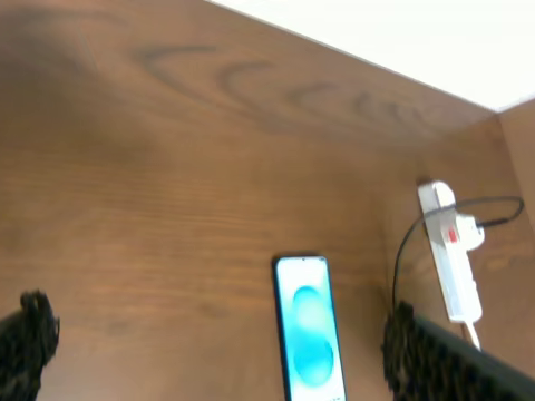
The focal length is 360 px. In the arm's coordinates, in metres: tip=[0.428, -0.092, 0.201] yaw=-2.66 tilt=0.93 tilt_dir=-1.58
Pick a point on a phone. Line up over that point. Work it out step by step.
Phone: pixel (313, 379)
Spot straight below the gripper: (61, 324)
Gap right in the picture ≈ 0.242 m
Gap up in the picture ≈ -0.051 m
Picture right, in the arm's axes = (cos(yaw), sin(yaw)) = (cos(-2.66), sin(-2.66)) = (-0.886, -0.463)
Picture up, in the arm's axes = (-sin(yaw), cos(yaw)) = (0.463, -0.886)
Move = gap right * picture right + gap up * picture up = 0.242 * (-0.886, -0.463) + (-0.051) * (0.463, -0.886) = (-0.238, -0.067) m
Goal = tip + move = (0.428, -0.092) + (-0.238, -0.067) = (0.190, -0.159) m
Distance to move = sqrt((-0.238)^2 + (-0.067)^2) = 0.247 m
Lined up already (within 0.02 m)? 0.247 >= 0.02, so no
